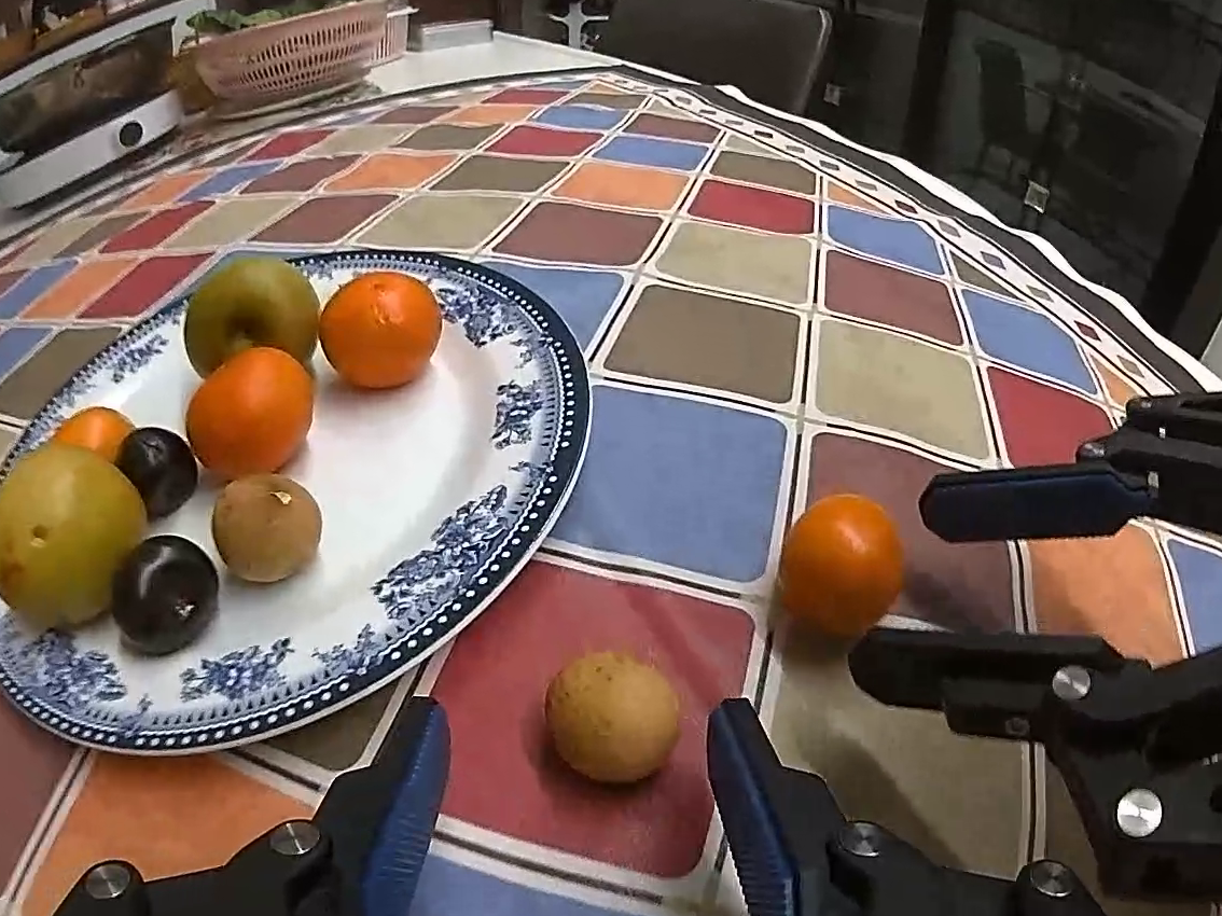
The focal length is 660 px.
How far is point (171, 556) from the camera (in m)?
0.136
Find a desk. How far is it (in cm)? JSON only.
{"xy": [692, 481], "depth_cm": 18.3}
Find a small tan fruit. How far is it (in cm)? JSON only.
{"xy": [613, 717], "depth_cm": 11.7}
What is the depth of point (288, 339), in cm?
18.8
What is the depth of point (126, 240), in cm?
33.3
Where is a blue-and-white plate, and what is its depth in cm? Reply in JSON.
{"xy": [477, 587], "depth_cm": 14.3}
